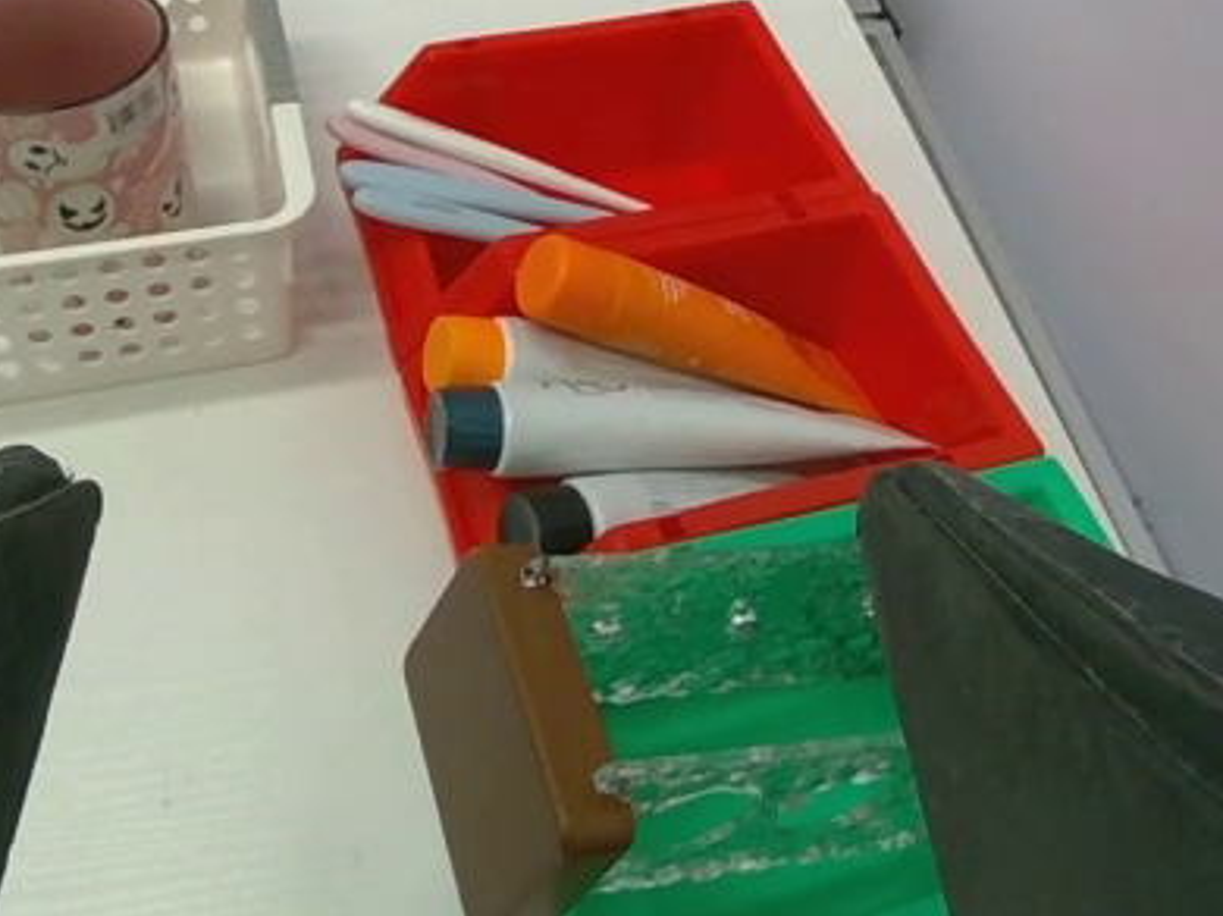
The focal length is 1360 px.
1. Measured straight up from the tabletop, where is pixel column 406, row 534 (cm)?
0.0 centimeters
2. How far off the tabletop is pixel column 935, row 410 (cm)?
5.3 centimeters
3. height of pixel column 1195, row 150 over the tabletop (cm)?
7.5 centimeters
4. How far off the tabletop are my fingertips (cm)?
28.9 centimeters
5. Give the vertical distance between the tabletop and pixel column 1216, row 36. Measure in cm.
11.3 centimeters
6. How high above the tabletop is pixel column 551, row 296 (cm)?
9.4 centimeters
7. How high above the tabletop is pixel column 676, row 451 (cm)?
5.6 centimeters
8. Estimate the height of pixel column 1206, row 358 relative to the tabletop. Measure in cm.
2.1 centimeters
